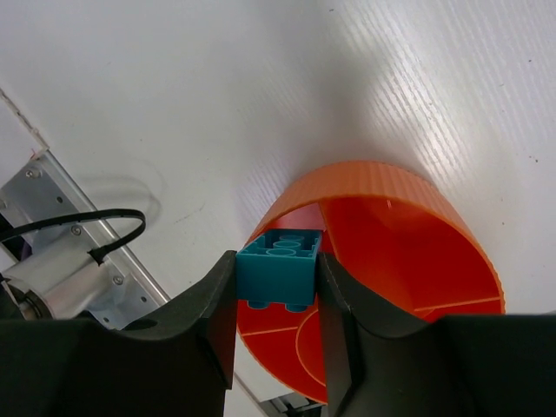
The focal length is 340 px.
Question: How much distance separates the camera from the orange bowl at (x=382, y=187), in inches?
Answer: 6.5 inches

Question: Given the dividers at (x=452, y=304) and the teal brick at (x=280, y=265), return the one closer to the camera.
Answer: The teal brick

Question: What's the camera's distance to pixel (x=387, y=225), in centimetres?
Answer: 26.1 centimetres

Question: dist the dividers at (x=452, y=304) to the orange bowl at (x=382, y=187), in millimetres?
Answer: 79 millimetres

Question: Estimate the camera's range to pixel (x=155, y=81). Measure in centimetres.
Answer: 25.6 centimetres

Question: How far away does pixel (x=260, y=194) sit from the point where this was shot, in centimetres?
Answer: 27.5 centimetres

